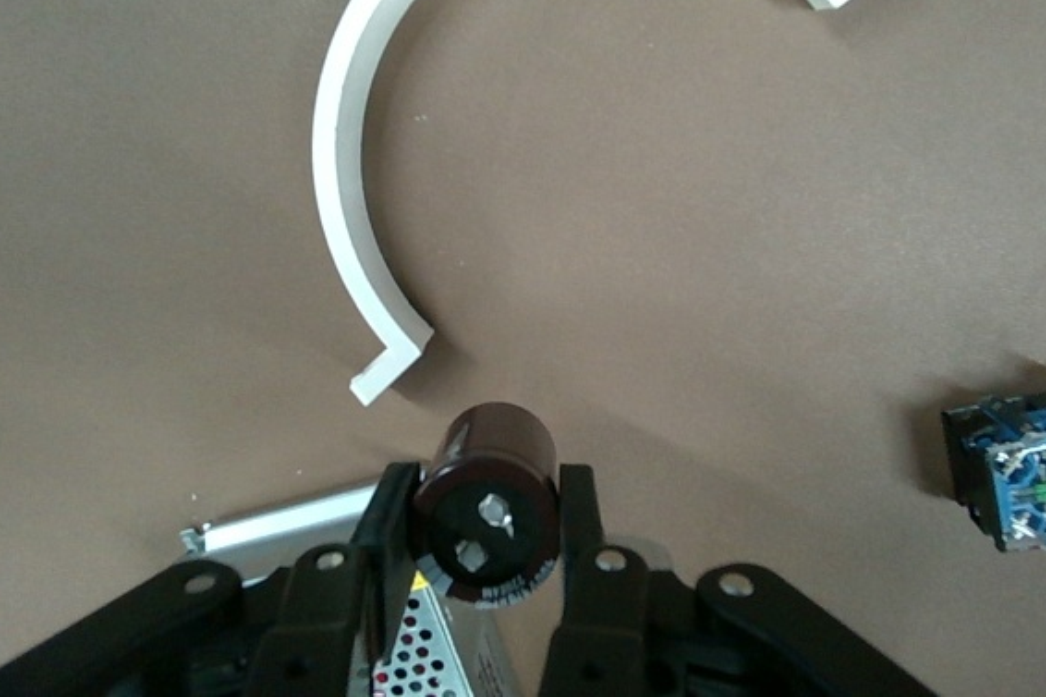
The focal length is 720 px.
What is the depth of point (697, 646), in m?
0.10
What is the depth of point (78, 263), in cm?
23.6
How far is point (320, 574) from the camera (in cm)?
11.4
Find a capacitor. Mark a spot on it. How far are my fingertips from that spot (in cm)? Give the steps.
Where the fingertips would meet: pixel (487, 532), depth: about 16.4 cm
Capacitor: pixel (486, 498), depth: about 14.5 cm
Forward = object depth - fingertip depth = 14.5 - 16.4 = -1.9 cm
Right of the fingertips: about 0.1 cm
Down from the fingertips: about -1.4 cm
Distance = sqrt(forward^2 + right^2 + down^2) = sqrt((-1.9)^2 + 0.1^2 + (-1.4)^2) = 2.4 cm
